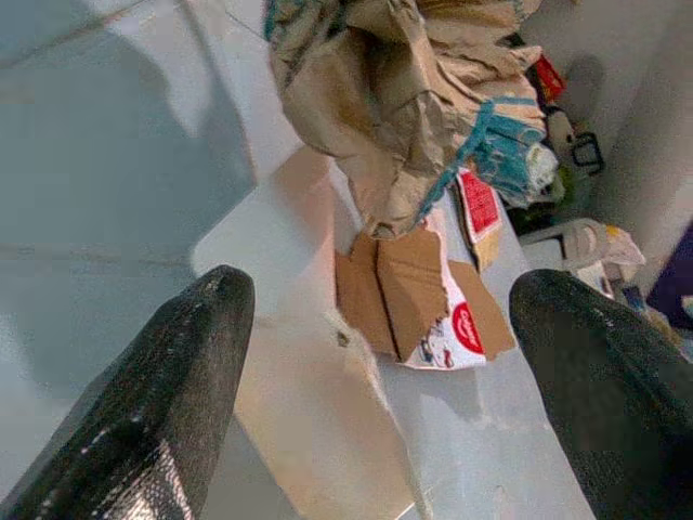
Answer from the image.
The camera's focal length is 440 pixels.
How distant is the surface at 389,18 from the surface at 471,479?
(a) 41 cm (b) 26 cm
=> (b)
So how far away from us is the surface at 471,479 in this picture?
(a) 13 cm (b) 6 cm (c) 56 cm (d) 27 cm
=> (d)
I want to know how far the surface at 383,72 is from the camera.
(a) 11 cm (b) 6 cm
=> (a)
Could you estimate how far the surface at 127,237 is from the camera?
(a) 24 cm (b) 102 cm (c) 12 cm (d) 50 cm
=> (c)
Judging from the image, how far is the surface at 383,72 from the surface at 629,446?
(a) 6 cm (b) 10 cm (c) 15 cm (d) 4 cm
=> (b)
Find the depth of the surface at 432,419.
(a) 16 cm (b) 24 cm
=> (b)
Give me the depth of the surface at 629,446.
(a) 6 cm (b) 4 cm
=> (a)
